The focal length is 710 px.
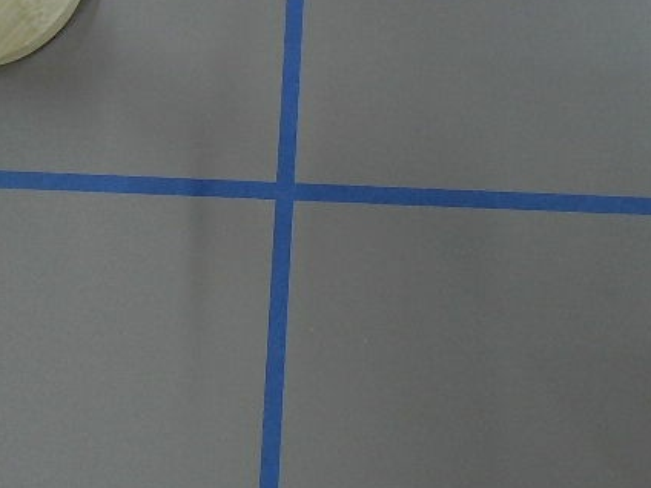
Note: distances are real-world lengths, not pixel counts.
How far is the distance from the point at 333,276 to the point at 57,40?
8.25 inches

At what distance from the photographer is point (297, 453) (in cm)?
37.7

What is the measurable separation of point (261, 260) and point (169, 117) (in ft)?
0.320

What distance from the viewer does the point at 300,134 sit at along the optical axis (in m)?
0.405

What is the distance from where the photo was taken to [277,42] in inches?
16.29

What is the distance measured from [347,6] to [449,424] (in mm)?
243

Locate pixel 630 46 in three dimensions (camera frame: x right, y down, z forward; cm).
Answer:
(17.7, -11.4, 41.2)

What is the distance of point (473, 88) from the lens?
1.340 feet

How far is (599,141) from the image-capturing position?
40.3 centimetres

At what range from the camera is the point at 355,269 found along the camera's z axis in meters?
0.393

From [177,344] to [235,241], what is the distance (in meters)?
0.064

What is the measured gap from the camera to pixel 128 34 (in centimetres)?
41.5

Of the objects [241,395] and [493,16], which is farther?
[493,16]

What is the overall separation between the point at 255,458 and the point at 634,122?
28.2cm

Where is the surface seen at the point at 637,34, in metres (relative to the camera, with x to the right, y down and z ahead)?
(0.182, -0.122, 0.413)

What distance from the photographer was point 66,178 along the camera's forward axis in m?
0.402

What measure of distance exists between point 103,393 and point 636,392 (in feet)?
0.938

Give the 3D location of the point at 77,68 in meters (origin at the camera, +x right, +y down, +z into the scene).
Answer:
(-0.142, -0.100, 0.412)

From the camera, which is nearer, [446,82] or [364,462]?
[364,462]

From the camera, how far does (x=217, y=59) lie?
412 millimetres

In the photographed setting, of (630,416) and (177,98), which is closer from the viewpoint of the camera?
(630,416)
